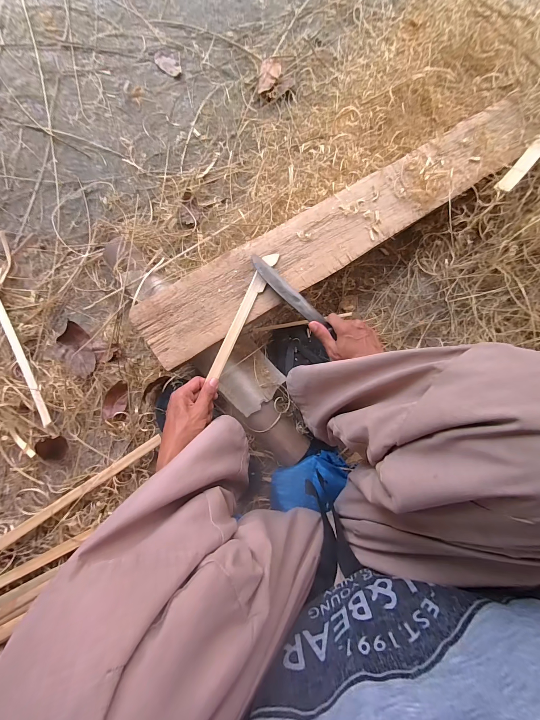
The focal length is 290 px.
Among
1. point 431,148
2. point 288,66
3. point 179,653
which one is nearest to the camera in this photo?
point 179,653

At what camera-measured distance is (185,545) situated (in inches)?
8.45

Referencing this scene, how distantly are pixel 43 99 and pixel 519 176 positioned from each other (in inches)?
37.72

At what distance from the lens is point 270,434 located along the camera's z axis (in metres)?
0.55

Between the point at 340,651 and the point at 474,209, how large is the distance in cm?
73.5

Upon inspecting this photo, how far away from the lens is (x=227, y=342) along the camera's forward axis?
0.50 meters

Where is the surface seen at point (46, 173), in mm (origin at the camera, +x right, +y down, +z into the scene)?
(-469, -392, 609)

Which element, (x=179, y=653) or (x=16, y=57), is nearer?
(x=179, y=653)

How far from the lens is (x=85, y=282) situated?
60.4cm

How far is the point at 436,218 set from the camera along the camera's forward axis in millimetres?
629

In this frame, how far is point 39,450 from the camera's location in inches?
21.17

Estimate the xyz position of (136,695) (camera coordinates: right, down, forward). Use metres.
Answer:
(-0.060, 0.152, 0.131)

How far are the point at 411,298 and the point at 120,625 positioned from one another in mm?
667

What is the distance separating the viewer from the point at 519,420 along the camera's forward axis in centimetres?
14.9

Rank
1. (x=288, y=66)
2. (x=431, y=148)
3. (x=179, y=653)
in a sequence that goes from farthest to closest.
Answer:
(x=288, y=66)
(x=431, y=148)
(x=179, y=653)

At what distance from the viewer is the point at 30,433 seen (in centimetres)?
57.0

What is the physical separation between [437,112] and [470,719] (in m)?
0.89

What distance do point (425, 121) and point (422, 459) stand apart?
73.9 centimetres

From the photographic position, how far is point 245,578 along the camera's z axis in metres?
0.21

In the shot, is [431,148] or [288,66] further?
[288,66]

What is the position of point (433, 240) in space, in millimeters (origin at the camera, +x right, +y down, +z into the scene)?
(350, -257, 620)

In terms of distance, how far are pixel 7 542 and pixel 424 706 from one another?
0.70 m

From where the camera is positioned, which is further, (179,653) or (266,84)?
(266,84)
